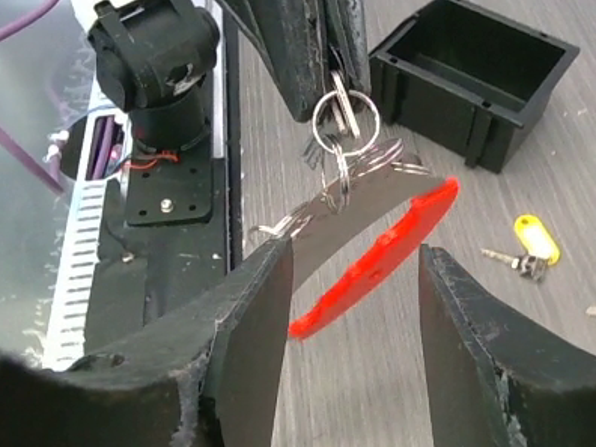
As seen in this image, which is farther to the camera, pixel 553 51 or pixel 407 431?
pixel 553 51

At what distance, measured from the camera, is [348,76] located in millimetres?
156

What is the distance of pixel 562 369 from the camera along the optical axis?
0.070m

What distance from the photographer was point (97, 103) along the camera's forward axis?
1.920ft

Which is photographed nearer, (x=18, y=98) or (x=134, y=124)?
(x=134, y=124)

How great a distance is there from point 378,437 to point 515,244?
0.189m

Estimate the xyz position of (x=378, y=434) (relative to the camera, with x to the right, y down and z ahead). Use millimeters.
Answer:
(54, 138, 393)

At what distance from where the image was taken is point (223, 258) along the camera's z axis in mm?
477

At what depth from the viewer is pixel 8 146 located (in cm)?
39.7

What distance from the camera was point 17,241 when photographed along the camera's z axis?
19.54 inches

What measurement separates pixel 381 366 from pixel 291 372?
0.208ft

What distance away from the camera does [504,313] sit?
0.312ft

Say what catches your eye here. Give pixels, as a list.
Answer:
- keyring (343, 127)

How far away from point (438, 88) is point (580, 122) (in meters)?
0.172

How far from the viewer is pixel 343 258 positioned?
0.467 metres

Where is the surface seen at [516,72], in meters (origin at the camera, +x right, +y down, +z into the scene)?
(0.209, -0.144, 0.537)

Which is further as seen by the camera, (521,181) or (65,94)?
(65,94)

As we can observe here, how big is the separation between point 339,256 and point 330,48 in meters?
0.323
